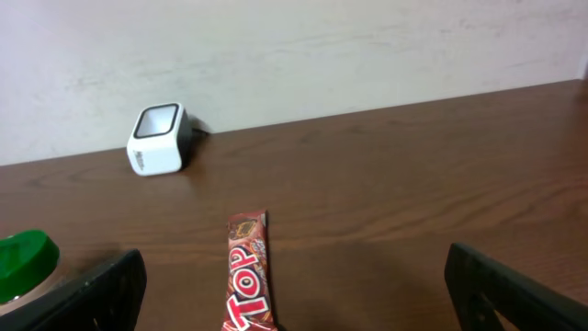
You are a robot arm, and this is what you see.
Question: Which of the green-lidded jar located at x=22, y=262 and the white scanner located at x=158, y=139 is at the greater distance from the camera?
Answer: The white scanner is the more distant one.

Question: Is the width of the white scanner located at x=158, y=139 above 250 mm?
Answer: No.

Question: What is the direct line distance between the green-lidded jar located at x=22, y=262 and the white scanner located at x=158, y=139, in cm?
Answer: Just about 26.6 cm.

